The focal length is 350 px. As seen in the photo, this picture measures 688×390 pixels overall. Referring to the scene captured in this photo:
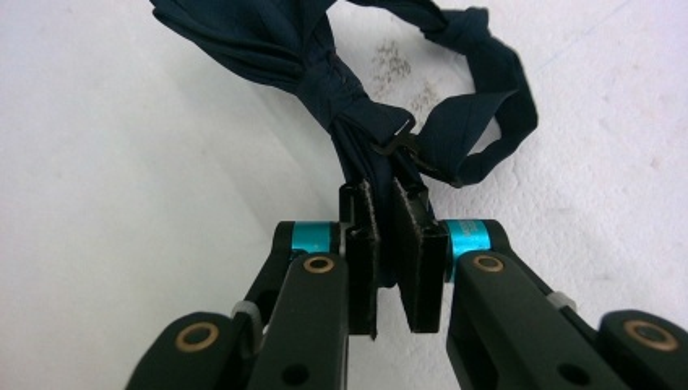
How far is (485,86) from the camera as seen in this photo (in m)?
0.137

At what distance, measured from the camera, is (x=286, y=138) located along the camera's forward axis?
146 millimetres

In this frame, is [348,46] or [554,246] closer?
[554,246]

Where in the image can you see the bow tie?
(341, 73)

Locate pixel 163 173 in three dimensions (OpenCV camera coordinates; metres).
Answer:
(-0.074, -0.009, 0.143)

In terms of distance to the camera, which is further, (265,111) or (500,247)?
(265,111)

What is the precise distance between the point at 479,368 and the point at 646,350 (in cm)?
2.5

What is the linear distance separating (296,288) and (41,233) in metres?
0.135

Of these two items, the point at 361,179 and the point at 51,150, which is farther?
the point at 51,150

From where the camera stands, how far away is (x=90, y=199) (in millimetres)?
141

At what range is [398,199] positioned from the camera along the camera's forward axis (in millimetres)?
93

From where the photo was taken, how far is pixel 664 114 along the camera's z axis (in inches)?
5.66

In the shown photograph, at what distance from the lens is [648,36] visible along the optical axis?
15.4 cm

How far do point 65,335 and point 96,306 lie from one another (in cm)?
1.4

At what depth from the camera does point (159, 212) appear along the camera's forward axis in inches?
5.46

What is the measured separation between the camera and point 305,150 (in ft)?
0.473

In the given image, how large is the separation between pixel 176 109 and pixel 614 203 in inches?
7.14

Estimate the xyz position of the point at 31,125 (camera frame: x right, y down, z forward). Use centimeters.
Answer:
(-13.4, -2.9, 15.0)
